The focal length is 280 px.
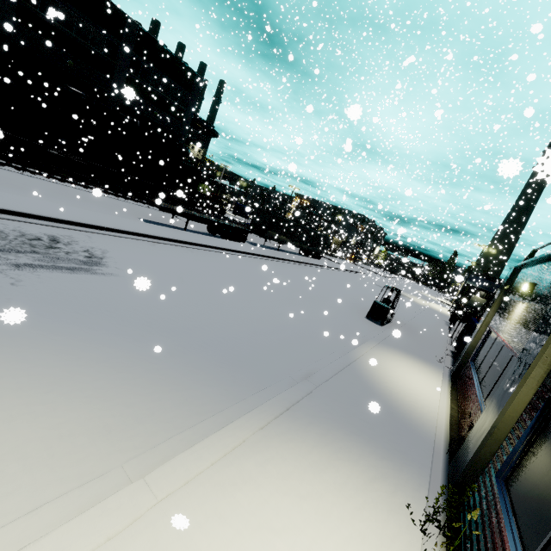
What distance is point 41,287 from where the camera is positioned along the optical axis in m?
6.45

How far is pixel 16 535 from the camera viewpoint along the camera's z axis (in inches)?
96.5

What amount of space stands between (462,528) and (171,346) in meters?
6.05

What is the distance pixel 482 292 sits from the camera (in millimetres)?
64438

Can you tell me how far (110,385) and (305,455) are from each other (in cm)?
333

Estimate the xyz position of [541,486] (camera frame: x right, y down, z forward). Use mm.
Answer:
(3181, 2523, 3289)

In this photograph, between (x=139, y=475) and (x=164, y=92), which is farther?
(x=164, y=92)

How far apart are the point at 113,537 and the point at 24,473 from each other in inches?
51.5

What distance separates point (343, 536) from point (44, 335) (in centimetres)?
570

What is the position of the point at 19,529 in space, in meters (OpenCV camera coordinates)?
(-2.31, 2.29, 2.48)

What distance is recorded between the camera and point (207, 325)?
7.82m

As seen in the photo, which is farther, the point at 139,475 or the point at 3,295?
the point at 3,295

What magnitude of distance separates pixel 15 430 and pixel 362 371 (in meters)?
7.57

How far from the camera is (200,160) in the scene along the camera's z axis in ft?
168

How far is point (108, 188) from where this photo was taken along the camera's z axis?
77.8 feet

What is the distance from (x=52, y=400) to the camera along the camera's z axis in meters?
3.87

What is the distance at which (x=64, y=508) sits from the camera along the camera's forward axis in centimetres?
274

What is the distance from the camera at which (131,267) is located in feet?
32.1

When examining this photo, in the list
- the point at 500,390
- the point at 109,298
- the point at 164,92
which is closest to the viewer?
the point at 500,390

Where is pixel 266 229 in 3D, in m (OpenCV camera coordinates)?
(-0.95, -4.86, 29.09)

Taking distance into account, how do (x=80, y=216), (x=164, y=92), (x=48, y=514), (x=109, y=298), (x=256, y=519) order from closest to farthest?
(x=48, y=514) < (x=256, y=519) < (x=109, y=298) < (x=80, y=216) < (x=164, y=92)

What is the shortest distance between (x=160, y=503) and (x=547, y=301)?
26.3 ft

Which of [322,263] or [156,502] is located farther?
[322,263]
